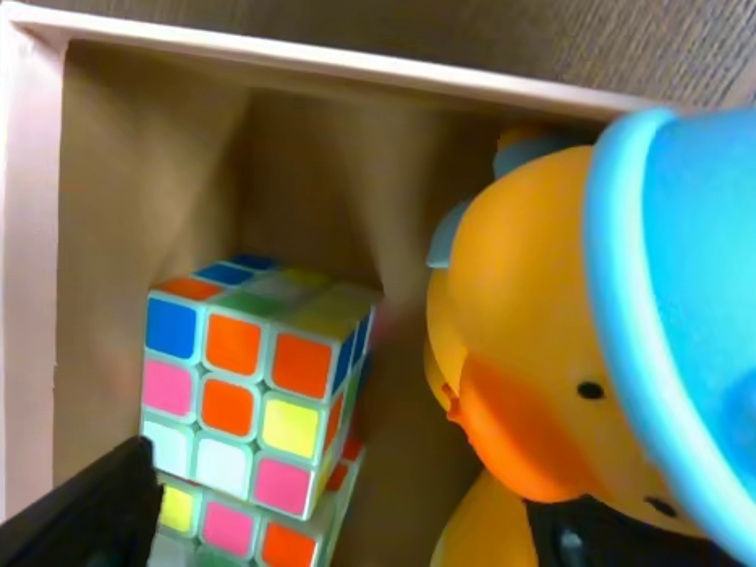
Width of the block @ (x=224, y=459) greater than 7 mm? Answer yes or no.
yes

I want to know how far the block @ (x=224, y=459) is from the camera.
It's roughly 149 mm from the lens.

